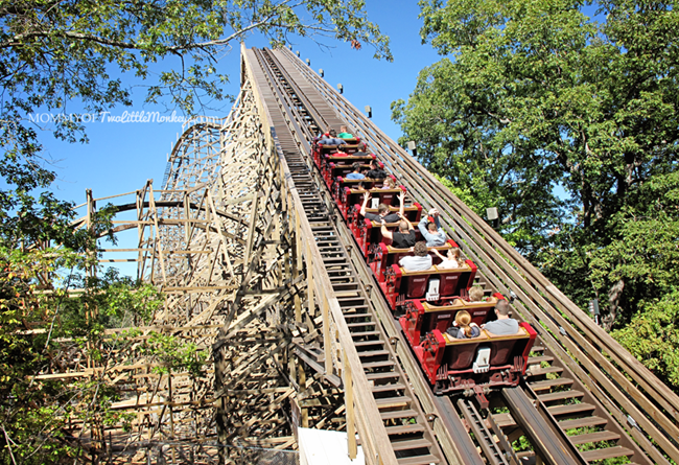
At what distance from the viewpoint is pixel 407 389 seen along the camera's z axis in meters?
5.00

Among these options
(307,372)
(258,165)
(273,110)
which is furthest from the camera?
(273,110)

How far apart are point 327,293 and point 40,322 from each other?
4186 mm

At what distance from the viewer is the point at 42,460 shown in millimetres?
5102

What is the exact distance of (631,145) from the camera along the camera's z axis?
1275cm

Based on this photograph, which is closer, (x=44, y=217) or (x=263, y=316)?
(x=44, y=217)

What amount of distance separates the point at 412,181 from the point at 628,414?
624 cm

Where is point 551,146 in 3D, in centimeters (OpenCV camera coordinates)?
(715, -289, 1480)

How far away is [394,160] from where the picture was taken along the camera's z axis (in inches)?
421

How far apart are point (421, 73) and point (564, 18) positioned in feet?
31.3

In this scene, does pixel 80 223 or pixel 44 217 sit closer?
pixel 44 217

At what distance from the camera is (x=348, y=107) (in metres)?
14.4

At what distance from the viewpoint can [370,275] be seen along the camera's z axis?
22.6 feet

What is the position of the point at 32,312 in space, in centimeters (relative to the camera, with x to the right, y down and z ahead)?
(-406, 106, 580)

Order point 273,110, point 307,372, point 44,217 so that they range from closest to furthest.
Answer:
point 44,217
point 307,372
point 273,110

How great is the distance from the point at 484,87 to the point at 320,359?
14.4 m

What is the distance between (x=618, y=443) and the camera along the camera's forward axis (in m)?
4.58

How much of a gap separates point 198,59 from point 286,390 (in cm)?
571

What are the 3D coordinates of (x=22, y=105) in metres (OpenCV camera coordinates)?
(-5.43, -2.18, 7.51)

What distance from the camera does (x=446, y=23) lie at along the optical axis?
19.7 meters

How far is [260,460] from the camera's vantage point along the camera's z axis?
571cm

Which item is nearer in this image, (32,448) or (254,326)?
(32,448)

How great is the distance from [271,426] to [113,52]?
25.4 feet
